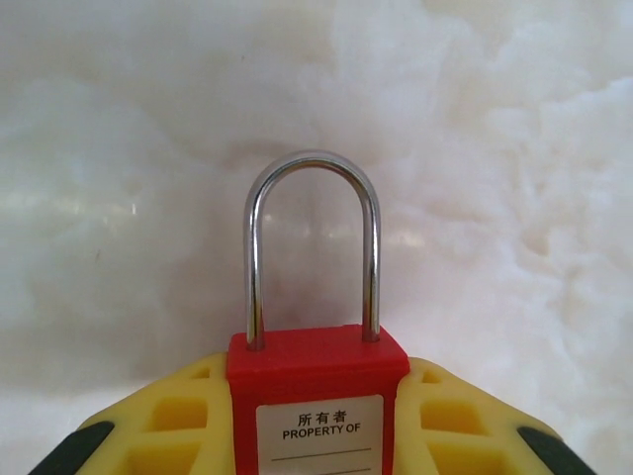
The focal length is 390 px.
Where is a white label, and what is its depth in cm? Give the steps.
Pixel: (332, 435)
Edges: (257, 434), (382, 434)
Apparent size = 382 - 257 = 125 px
True size ~ 2.7 cm
Distance = focal length * true size / apparent size = 390 * 2.7 / 125 = 8.4 cm
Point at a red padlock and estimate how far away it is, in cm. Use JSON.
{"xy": [313, 391], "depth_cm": 8.0}
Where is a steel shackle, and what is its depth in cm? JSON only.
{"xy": [307, 158], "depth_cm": 8.3}
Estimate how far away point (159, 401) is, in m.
0.07
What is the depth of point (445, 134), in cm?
11.1
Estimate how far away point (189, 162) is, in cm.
9.3
